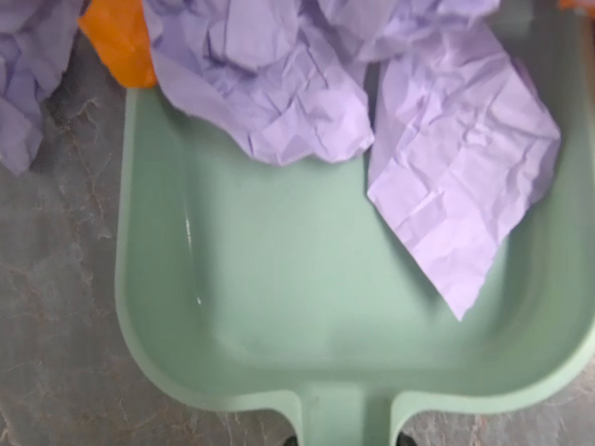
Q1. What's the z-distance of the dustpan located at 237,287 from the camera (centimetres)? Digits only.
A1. 13.0

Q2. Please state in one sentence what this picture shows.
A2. The picture shows a pale green dustpan on a grey, marbled surface, with crumpled pieces of purple and orange paper in and around it.

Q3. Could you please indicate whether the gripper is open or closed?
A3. It cannot be clearly determined.

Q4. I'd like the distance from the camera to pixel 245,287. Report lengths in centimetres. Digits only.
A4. 12.9

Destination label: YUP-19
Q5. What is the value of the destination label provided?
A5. YUP-19

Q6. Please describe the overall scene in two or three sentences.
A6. A pale green dustpan lies on a dark grey surface with a veined, stone-like pattern. Crumpled purple paper rests in the upper part of the pan, and more lies beside it on the left. Small portions of orange material are also visible near the top of the view.

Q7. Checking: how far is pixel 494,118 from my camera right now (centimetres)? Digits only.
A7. 9.8

